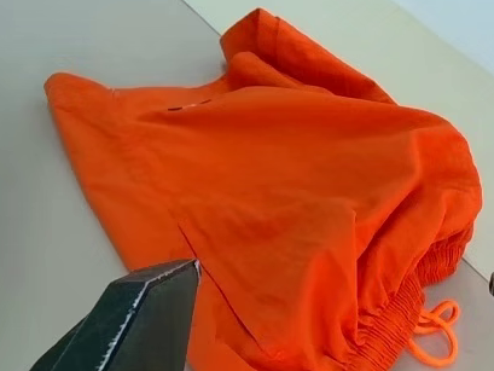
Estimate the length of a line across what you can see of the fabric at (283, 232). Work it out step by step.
Real span ≈ 28.7 cm
Endpoints: (46, 87), (418, 314)
Span in the image = √((418 - 46)² + (314 - 87)²) = 436 px
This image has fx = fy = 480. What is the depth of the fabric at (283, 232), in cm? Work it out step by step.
Distance = focal length · real span / span in the image = 480 · 28.7 / 436 = 31.6 cm
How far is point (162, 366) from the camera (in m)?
0.078
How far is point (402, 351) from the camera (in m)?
0.298
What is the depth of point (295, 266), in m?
0.261
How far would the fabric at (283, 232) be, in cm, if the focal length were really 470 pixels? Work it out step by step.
Distance = focal length · real span / span in the image = 470 · 28.7 / 436 = 30.9 cm
